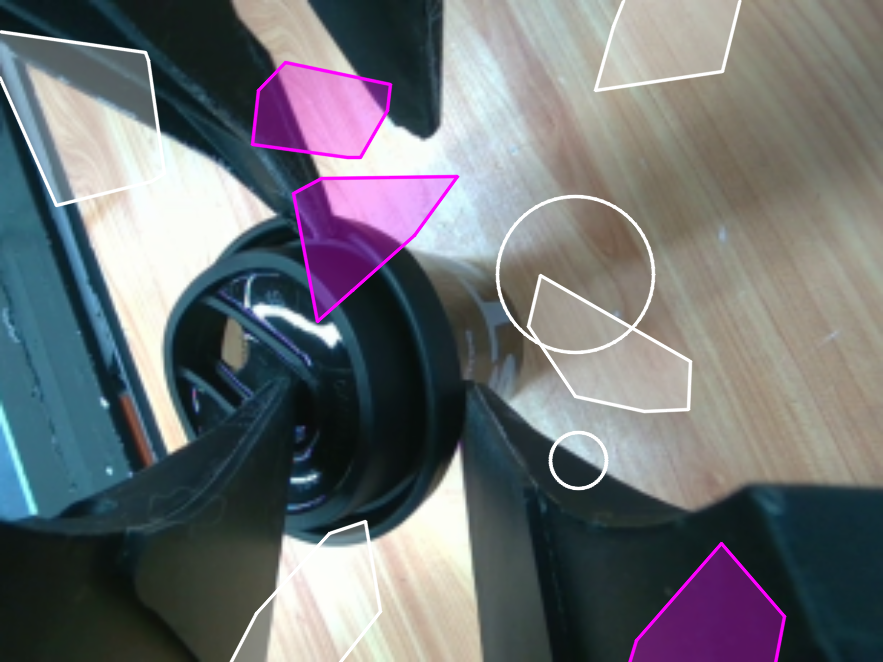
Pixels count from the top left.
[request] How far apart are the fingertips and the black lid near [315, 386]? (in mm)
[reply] 18 millimeters
